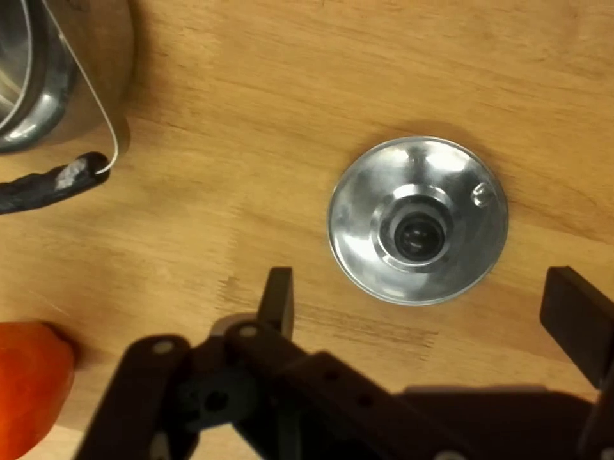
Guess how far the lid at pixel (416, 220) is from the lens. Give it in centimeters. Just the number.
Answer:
24.3
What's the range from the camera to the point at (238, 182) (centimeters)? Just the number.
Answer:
26.9
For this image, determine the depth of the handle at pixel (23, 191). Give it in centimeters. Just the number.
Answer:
22.0
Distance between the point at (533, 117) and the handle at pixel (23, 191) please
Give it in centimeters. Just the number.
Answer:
24.3
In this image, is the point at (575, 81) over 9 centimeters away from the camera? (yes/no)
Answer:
yes
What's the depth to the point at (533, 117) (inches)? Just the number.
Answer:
9.0
